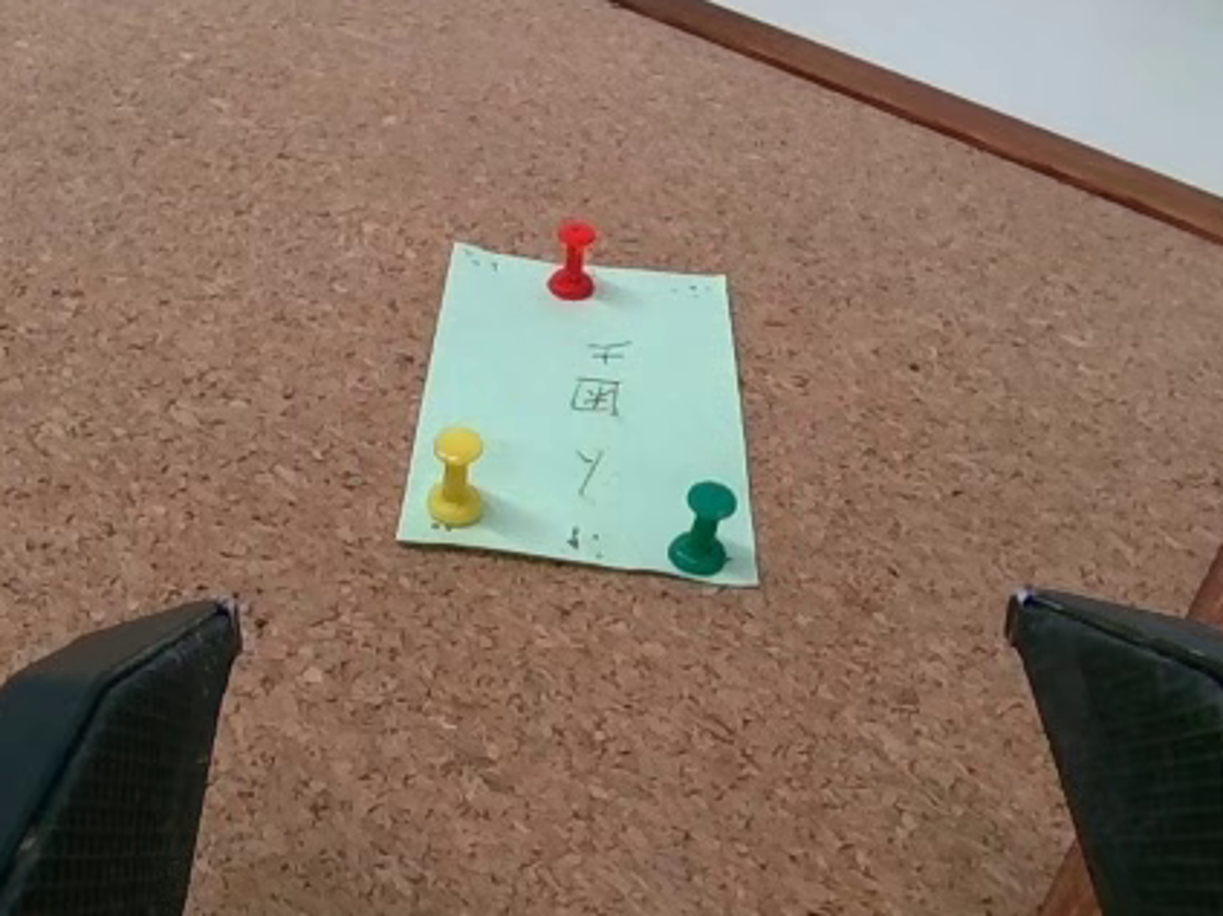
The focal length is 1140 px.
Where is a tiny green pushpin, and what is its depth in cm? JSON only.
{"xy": [695, 553], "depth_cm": 15.6}
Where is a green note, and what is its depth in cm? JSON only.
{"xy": [599, 403], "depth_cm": 18.0}
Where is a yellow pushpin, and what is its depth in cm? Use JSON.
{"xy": [458, 446], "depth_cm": 15.1}
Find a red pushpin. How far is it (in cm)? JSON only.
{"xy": [568, 284], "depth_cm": 20.0}
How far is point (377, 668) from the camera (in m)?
0.140
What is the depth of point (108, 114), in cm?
22.9
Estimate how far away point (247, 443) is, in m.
0.166
